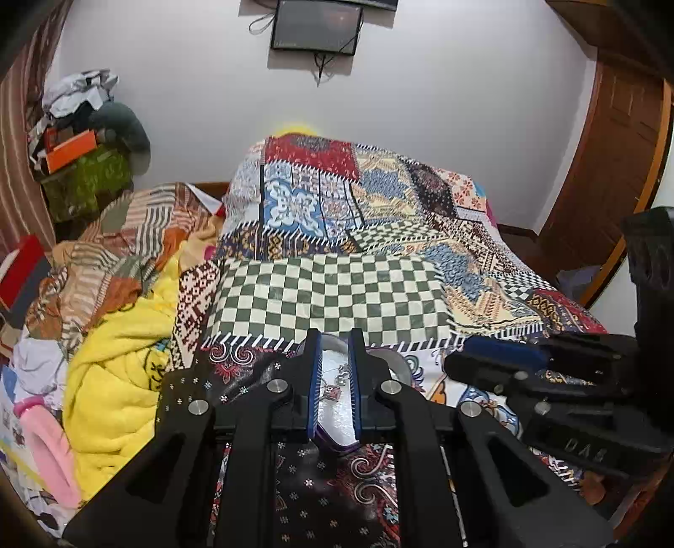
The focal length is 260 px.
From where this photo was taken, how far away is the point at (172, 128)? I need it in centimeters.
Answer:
102.0 cm.
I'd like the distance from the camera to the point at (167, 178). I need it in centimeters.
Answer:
120.9 cm.
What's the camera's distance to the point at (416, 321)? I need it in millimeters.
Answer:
255 mm.
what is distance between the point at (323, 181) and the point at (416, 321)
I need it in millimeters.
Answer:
408 mm.
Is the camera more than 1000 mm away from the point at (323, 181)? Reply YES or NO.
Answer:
NO.
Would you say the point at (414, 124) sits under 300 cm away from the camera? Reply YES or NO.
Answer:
YES.
